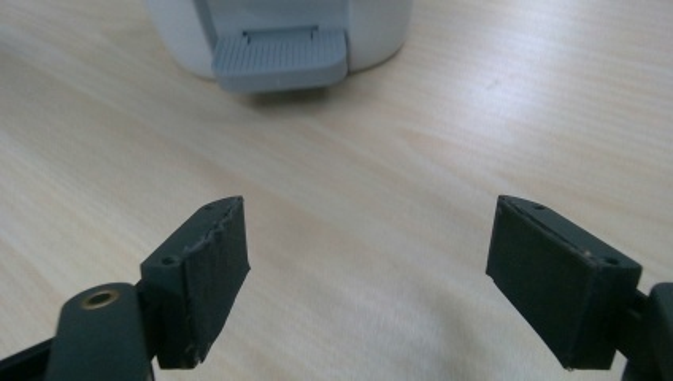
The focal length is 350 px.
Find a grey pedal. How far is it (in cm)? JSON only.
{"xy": [281, 59], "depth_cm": 17.0}
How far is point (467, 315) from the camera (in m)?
0.123
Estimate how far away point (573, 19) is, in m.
0.238
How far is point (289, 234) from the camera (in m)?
0.145
